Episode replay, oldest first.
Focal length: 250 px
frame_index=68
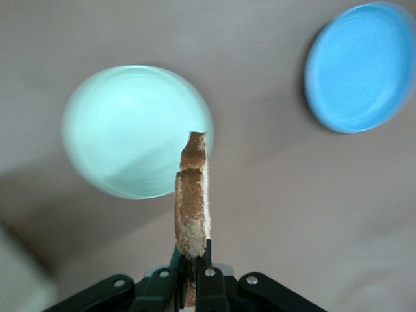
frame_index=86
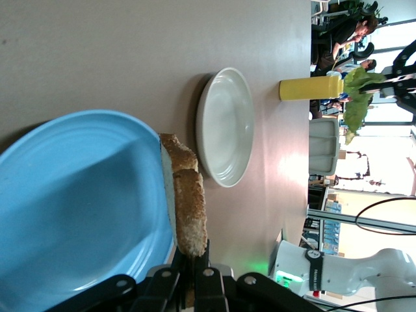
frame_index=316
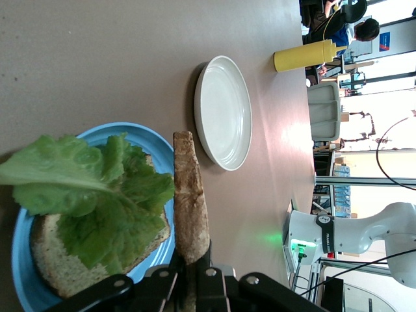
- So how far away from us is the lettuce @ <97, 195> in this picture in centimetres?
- The distance between the camera and the lettuce @ <97, 195> comes out to 20.3 centimetres.
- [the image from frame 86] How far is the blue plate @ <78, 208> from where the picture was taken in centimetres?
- Relative to the camera, the blue plate @ <78, 208> sits at a depth of 21.4 centimetres.
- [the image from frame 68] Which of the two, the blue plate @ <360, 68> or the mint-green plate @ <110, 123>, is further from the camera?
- Depth comparison of the blue plate @ <360, 68> and the mint-green plate @ <110, 123>: the farther is the blue plate.
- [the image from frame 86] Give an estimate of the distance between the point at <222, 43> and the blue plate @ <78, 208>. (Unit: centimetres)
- A straight line from the point at <222, 43> to the blue plate @ <78, 208> would be 36.0 centimetres long.
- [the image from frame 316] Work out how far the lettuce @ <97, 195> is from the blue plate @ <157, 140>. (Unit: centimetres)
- From the lettuce @ <97, 195> to the blue plate @ <157, 140> it is 11.0 centimetres.
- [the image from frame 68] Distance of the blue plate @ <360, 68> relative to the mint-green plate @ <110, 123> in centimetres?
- A straight line from the mint-green plate @ <110, 123> to the blue plate @ <360, 68> would be 42.6 centimetres long.
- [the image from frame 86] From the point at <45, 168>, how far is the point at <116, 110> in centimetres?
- The Euclidean distance from the point at <45, 168> to the point at <116, 110> measures 9.0 centimetres.
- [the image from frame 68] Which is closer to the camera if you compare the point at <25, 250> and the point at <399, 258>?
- Out of the point at <25, 250> and the point at <399, 258>, closest to the camera is the point at <25, 250>.
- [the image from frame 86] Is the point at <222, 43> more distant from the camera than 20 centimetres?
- Yes.
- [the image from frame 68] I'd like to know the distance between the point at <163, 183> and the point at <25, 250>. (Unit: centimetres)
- The actual distance between the point at <163, 183> and the point at <25, 250> is close to 25.4 centimetres.
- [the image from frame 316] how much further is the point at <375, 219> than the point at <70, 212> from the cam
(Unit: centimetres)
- The distance from the camera to the point at <375, 219> exceeds that to the point at <70, 212> by 59.7 centimetres.
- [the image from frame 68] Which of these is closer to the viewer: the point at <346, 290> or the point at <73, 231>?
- Comparing how far the point at <346, 290> and the point at <73, 231> are from the camera, the nearer is the point at <73, 231>.
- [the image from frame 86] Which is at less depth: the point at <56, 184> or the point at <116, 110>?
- The nearer to the camera, of the point at <56, 184> and the point at <116, 110>, is the point at <56, 184>.
